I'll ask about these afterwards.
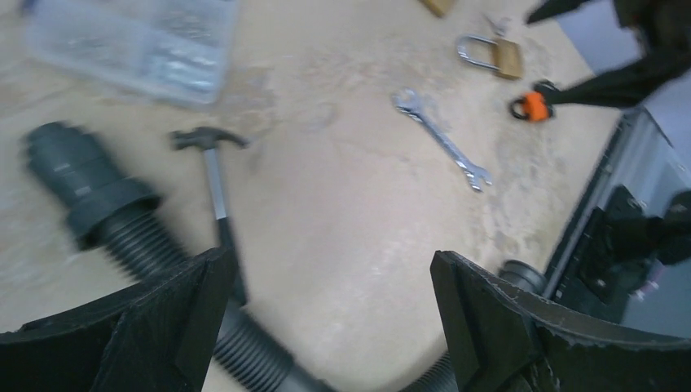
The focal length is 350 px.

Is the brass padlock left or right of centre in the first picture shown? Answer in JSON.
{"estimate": "right"}
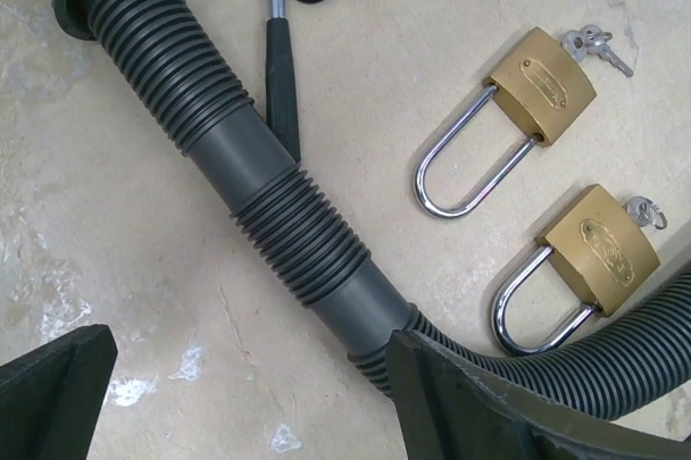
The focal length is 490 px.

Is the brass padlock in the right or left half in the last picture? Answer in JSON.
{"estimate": "right"}
